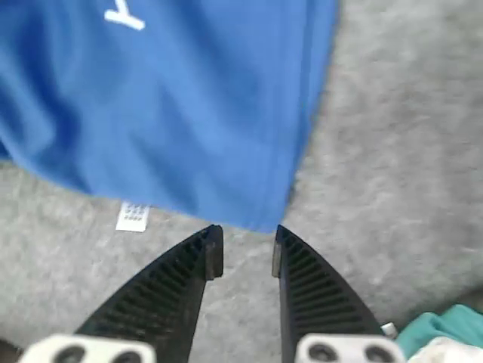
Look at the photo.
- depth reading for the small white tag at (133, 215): 20 centimeters
